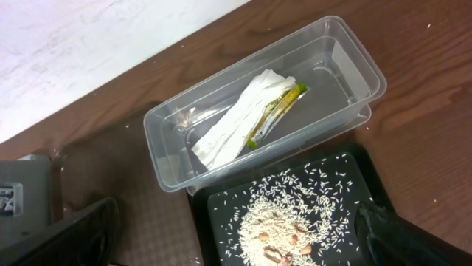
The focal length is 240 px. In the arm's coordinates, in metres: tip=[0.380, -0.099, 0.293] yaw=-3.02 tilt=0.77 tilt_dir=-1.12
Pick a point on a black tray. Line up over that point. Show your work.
Black tray: at (352, 165)
Where the gripper would land: (292, 207)
Gap right in the image ≈ 0.091 m
Gap up in the image ≈ 0.062 m
Image right, in the arm's axes = (cos(yaw), sin(yaw)) = (cos(-3.02), sin(-3.02)) = (-0.993, -0.121)
Image up, in the arm's axes = (-sin(yaw), cos(yaw)) = (0.121, -0.993)
Move = gap right × image right + gap up × image up = 0.091 × (-0.993, -0.121) + 0.062 × (0.121, -0.993) = (-0.083, -0.073) m
Target = tip + move = (0.380, -0.099) + (-0.083, -0.073) = (0.297, -0.172) m
Length of the move = √((-0.083)² + (-0.073)²) = 0.111 m
Lined up before moving (within 0.02 m)? 0.111 ≥ 0.02, so no
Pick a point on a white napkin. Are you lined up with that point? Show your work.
White napkin: at (217, 148)
Where the gripper would land: (292, 207)
Gap right in the image ≈ -0.118 m
Gap up in the image ≈ 0.095 m
Image right, in the arm's axes = (cos(yaw), sin(yaw)) = (cos(-3.02), sin(-3.02)) = (-0.993, -0.121)
Image up, in the arm's axes = (-sin(yaw), cos(yaw)) = (0.121, -0.993)
Move = gap right × image right + gap up × image up = -0.118 × (-0.993, -0.121) + 0.095 × (0.121, -0.993) = (0.129, -0.080) m
Target = tip + move = (0.380, -0.099) + (0.129, -0.080) = (0.509, -0.179) m
Length of the move = √(0.129² + (-0.080)²) = 0.152 m
Lined up (within 0.02 m)? 0.152 ≥ 0.02, so no
